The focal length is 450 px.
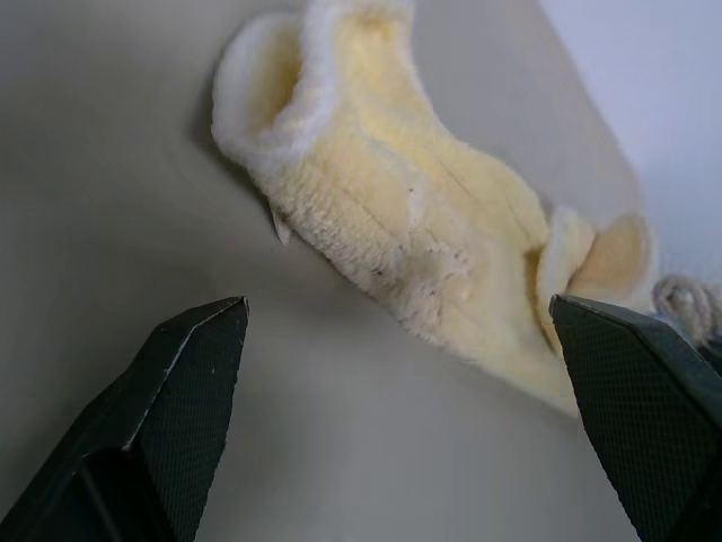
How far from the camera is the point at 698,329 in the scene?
1.335 ft

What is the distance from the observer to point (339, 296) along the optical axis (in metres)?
0.12

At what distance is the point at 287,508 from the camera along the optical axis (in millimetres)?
93

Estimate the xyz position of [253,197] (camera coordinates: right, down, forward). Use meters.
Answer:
(-0.027, -0.019, 0.109)

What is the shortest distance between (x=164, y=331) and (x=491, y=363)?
0.14 meters

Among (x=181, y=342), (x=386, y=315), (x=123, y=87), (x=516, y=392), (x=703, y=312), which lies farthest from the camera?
(x=703, y=312)

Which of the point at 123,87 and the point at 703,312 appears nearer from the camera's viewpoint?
the point at 123,87

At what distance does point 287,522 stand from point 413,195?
9.0 centimetres

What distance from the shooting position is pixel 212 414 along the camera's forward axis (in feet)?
0.25

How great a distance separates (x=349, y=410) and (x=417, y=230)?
0.185 ft

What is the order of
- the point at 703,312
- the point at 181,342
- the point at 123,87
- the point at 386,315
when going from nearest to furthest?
the point at 181,342 → the point at 123,87 → the point at 386,315 → the point at 703,312

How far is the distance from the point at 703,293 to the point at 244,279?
473 millimetres

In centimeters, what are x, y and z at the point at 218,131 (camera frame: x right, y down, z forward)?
(-3.3, -3.3, 10.2)

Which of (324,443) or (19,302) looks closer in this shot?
(19,302)

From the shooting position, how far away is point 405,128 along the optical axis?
0.528 ft

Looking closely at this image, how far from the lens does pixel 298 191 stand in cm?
11.0

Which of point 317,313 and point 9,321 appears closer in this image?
point 9,321

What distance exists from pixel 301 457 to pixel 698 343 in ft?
1.45

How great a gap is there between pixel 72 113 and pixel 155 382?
58mm

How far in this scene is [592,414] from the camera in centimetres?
8.4

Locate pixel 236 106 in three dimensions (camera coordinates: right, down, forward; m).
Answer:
(-0.030, -0.039, 0.105)

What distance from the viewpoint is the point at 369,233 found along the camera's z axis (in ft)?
0.41

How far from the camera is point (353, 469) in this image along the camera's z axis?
4.59 inches
